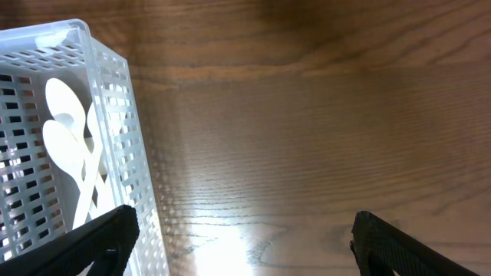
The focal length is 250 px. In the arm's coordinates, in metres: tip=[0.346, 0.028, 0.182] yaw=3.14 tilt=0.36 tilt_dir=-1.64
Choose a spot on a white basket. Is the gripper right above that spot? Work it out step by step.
White basket: pixel (51, 50)
Going straight down, the gripper lands at: (239, 156)
Error right in the image ≈ -0.167 m
Error up in the image ≈ 0.103 m
Image right, in the arm's axes = (cos(yaw), sin(yaw)) = (cos(3.14), sin(3.14)) = (-1.000, 0.002)
Image up, in the arm's axes = (-sin(yaw), cos(yaw)) = (-0.002, -1.000)
Move = error right × image right + error up × image up = -0.167 × (-1.000, 0.002) + 0.103 × (-0.002, -1.000) = (0.167, -0.103) m
New position = tip + move = (0.346, 0.028) + (0.167, -0.103) = (0.513, -0.075) m
Length of the move = √(0.167² + (-0.103)²) = 0.196 m
Lined up (within 0.02 m)? 0.196 ≥ 0.02, so no
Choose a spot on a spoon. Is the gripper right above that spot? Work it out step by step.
Spoon: pixel (60, 142)
Going straight down, the gripper lands at: (239, 156)
Error right in the image ≈ -0.197 m
Error up in the image ≈ 0.016 m
Image right, in the arm's axes = (cos(yaw), sin(yaw)) = (cos(3.14), sin(3.14)) = (-1.000, 0.002)
Image up, in the arm's axes = (-sin(yaw), cos(yaw)) = (-0.002, -1.000)
Move = error right × image right + error up × image up = -0.197 × (-1.000, 0.002) + 0.016 × (-0.002, -1.000) = (0.197, -0.016) m
New position = tip + move = (0.346, 0.028) + (0.197, -0.016) = (0.543, 0.012) m
Length of the move = √(0.197² + (-0.016)²) = 0.198 m
Lined up (within 0.02 m)? 0.198 ≥ 0.02, so no
